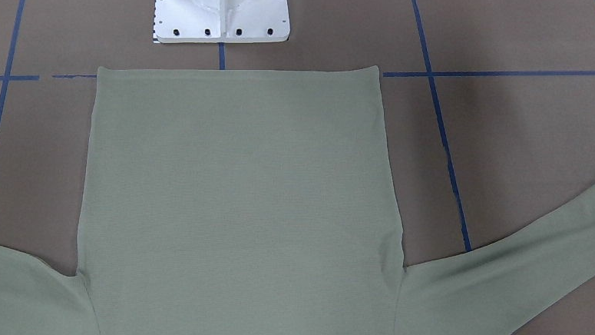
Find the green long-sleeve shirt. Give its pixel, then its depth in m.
(239, 308), 0.814 m
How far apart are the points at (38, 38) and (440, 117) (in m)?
0.775
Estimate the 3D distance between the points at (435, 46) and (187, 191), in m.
0.582
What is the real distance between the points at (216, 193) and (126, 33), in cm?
39.0
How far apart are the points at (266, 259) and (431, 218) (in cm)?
28.8
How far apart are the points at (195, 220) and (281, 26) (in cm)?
43.8
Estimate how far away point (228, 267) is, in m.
0.839
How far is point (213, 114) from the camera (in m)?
0.957
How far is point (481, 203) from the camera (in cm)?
91.6
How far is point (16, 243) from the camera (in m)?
0.843
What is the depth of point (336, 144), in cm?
94.2
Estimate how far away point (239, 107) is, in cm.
96.6
